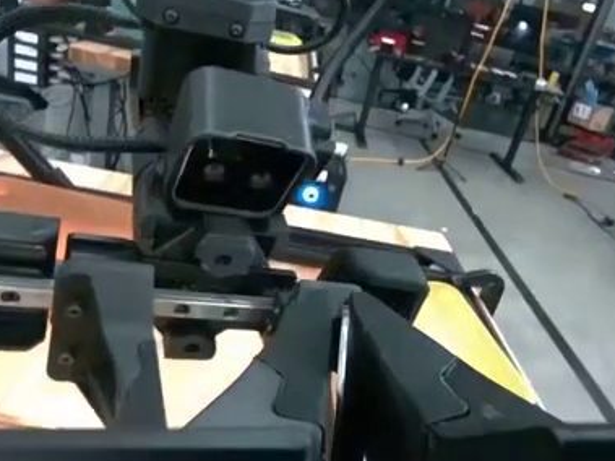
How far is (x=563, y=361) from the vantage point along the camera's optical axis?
2.164m

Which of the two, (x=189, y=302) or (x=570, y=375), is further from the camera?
(x=570, y=375)

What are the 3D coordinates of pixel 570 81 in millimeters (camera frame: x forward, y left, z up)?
(4650, -2314, 1306)

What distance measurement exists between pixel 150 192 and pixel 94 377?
7.9 cm

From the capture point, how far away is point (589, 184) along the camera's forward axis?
4.714 m

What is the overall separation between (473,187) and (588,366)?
2.024 metres

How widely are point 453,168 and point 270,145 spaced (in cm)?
436.2

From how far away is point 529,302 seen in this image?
2.577 m

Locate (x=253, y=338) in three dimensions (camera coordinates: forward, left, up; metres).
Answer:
(0.540, 0.055, -0.110)

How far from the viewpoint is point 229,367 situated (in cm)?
49.2

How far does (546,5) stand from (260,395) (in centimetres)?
503.6

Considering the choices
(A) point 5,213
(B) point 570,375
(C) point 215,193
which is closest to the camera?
(A) point 5,213

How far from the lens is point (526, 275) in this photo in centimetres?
283.4

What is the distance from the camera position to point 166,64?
22.6 centimetres

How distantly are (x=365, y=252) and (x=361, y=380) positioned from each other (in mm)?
139

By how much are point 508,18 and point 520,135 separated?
38.25 inches

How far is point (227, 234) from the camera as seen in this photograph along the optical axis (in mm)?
202

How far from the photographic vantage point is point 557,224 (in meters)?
3.665

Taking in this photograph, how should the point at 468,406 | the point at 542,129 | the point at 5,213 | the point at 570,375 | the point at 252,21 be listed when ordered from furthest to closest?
the point at 542,129, the point at 570,375, the point at 252,21, the point at 5,213, the point at 468,406

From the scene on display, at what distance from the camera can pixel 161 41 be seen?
0.221m

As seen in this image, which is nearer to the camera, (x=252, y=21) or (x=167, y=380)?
(x=252, y=21)

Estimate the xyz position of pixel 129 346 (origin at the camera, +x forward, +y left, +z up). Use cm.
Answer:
(16.1, 5.5, -3.6)
